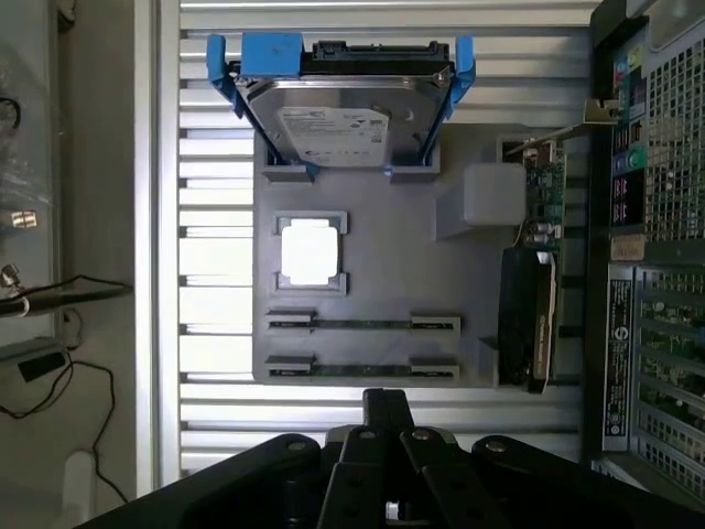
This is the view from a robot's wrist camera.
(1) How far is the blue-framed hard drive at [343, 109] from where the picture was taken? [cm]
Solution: 22.2 cm
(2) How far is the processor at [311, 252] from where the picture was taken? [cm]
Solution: 32.8 cm
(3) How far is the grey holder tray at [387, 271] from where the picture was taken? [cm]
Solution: 33.9 cm
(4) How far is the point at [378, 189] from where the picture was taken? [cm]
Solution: 33.9 cm
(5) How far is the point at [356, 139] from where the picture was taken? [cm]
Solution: 26.8 cm
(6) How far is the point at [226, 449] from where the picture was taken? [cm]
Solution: 35.1 cm
